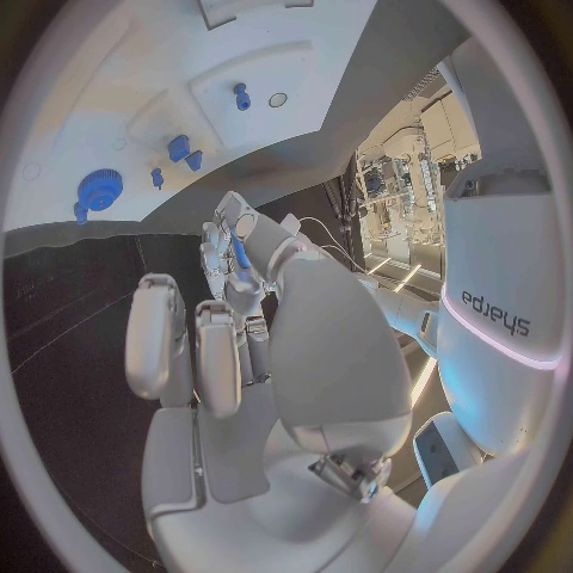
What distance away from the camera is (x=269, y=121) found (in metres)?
0.167

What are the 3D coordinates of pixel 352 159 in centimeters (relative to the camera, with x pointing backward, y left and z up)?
(-52.6, -28.1, 40.5)

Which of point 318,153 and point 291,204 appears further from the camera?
point 291,204

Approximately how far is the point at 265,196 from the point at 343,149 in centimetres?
29.6

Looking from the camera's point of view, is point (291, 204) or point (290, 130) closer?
point (290, 130)

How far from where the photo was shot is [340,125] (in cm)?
22.6

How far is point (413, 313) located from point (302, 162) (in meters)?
0.429

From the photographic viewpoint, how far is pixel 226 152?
0.659 feet

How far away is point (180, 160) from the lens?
167 mm

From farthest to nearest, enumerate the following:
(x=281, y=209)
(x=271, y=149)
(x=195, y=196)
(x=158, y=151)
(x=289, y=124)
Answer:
(x=281, y=209)
(x=195, y=196)
(x=271, y=149)
(x=289, y=124)
(x=158, y=151)

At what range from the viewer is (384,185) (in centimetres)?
248.1

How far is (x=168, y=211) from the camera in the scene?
30.2cm

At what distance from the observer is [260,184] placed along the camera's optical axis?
1.339 feet

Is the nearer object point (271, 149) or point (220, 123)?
point (220, 123)

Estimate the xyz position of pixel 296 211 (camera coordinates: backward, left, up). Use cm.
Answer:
(-64.5, -6.2, 25.1)

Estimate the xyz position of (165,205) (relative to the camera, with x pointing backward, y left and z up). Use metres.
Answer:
(-0.267, 0.243, 0.135)

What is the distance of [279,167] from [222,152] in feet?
0.592

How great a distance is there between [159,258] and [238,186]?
658 mm

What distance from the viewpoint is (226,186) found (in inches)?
13.00

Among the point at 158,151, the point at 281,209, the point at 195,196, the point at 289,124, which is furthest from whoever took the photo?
the point at 281,209

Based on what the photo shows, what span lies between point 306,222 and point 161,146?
0.593 meters

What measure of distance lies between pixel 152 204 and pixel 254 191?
292mm

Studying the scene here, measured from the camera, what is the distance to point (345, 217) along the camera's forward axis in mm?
660
